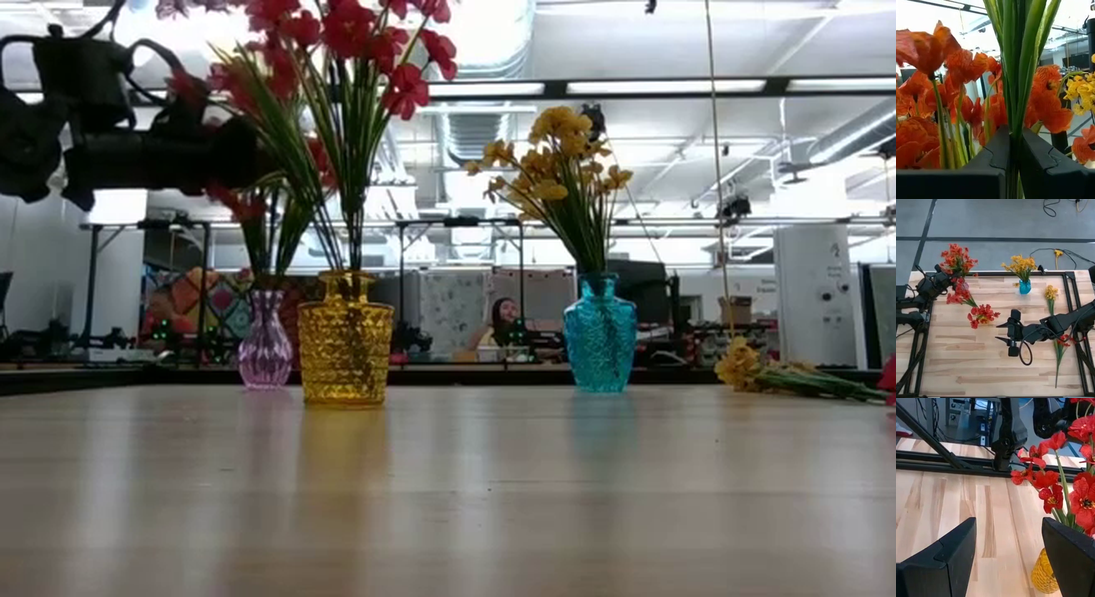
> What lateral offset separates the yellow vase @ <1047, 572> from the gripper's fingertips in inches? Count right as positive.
+3.1
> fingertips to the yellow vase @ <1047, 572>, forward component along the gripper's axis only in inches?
6.1
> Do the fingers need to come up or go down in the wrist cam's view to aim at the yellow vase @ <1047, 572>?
down
